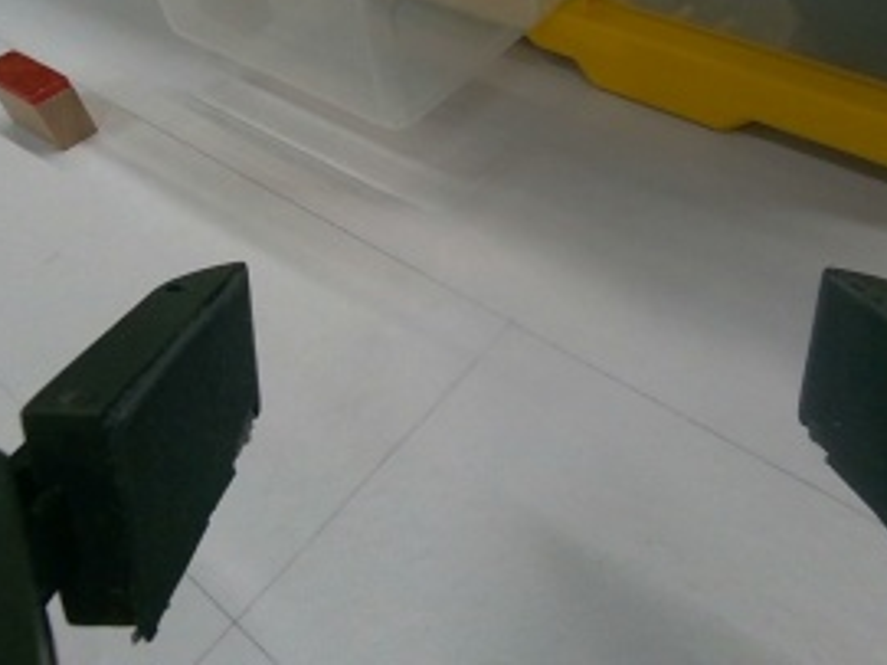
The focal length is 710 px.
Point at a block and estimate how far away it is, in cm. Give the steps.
Location: (44, 103)
Edges: (9, 53), (71, 146)
Span in the image = √((71 - 9)² + (146 - 53)²) = 112 px
Actual span ≈ 4.0 cm
Distance = focal length × actual span / span in the image = 710 × 4.0 / 112 = 25.4 cm
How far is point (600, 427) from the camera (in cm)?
16.7
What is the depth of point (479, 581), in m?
0.14
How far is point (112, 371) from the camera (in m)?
0.07
